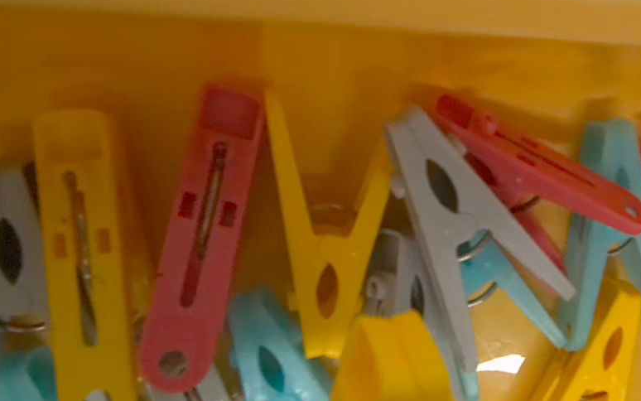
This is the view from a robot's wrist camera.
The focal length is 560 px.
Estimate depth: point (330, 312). About 11.6 centimetres
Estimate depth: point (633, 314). About 12.6 centimetres
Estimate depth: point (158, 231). About 12.1 centimetres
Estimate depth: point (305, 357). About 11.9 centimetres
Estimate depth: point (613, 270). About 13.0 centimetres
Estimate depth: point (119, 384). About 10.6 centimetres
